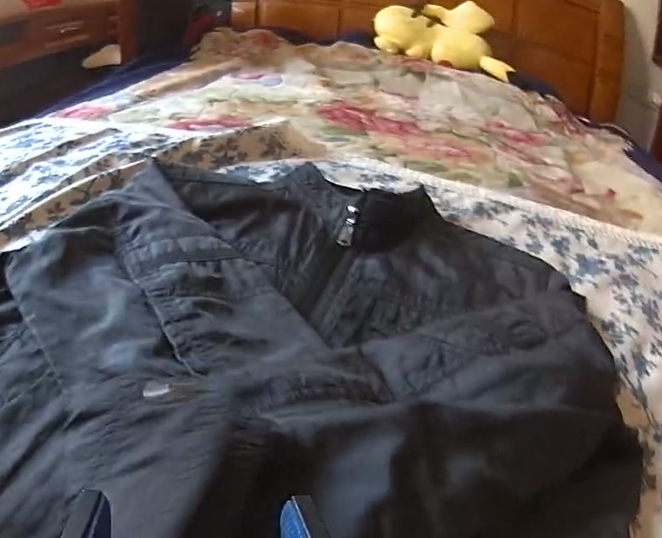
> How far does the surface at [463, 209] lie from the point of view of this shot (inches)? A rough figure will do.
25
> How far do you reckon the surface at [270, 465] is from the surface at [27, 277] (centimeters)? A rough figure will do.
26
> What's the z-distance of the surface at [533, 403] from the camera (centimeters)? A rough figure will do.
26
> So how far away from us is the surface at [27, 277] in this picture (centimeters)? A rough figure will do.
34
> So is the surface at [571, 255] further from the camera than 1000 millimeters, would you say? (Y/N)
N
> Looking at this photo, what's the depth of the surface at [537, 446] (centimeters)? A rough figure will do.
24
